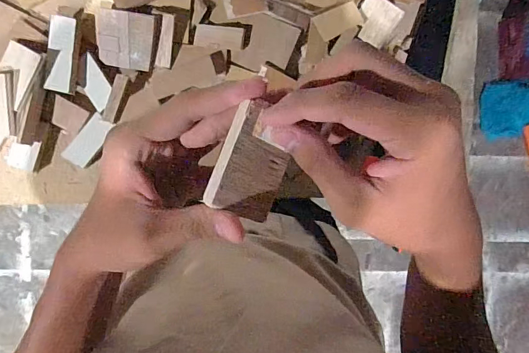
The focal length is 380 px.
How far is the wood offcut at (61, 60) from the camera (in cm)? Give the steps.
Opposite edges: (65, 16), (58, 92)
Actual size: about 11.2 cm
Apparent size = sqrt((65 - 58)^2 + (92 - 16)^2) = 76 px
Distance = focal length * actual size / apparent size = 380 * 11.2 / 76 = 56.0 cm
